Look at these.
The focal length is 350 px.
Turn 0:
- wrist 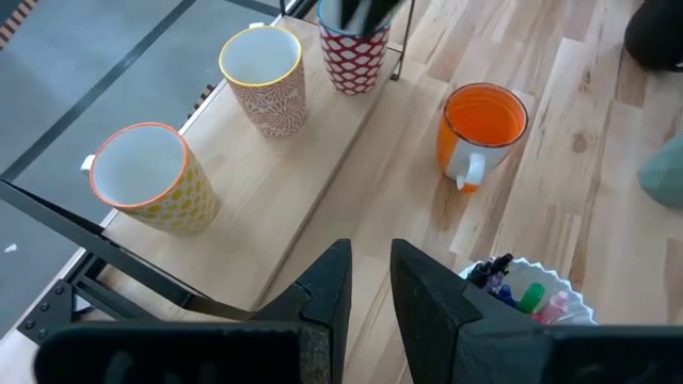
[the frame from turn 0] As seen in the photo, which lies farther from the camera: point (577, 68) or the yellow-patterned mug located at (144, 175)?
Point (577, 68)
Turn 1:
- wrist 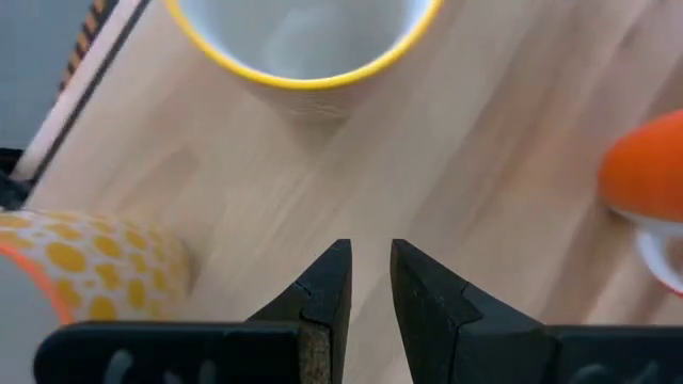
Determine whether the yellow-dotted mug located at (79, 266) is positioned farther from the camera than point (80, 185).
No
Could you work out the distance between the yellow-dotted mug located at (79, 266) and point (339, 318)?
9.2 cm
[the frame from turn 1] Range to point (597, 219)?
25.5 cm
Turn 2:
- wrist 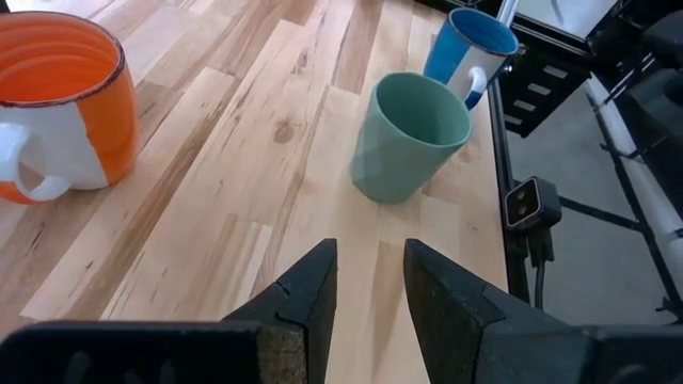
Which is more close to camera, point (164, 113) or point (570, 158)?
Point (164, 113)
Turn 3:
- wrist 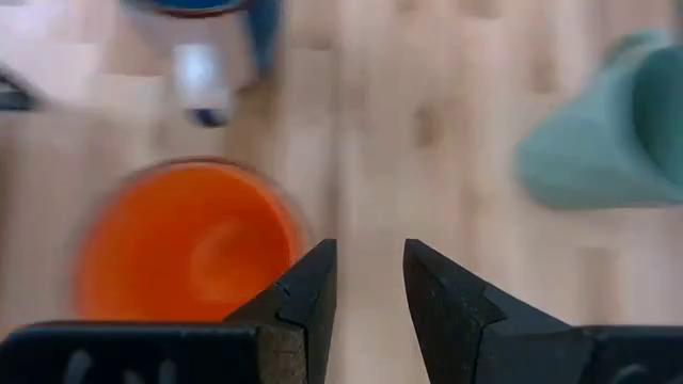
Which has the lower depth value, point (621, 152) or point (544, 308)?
Point (621, 152)
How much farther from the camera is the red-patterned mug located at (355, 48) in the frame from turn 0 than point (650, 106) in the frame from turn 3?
14.9 cm
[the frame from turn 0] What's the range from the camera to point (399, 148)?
47.2 cm
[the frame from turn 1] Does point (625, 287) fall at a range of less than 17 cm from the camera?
No
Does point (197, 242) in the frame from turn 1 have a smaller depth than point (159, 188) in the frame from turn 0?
Yes
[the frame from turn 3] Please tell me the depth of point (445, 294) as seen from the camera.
7.3 cm
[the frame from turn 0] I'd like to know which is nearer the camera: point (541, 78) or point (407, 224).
Point (407, 224)
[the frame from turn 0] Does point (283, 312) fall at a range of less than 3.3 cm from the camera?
No
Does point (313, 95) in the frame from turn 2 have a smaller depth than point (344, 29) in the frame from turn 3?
No
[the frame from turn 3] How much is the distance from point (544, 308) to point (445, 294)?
23.0 cm
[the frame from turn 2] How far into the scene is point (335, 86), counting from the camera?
42.4 cm
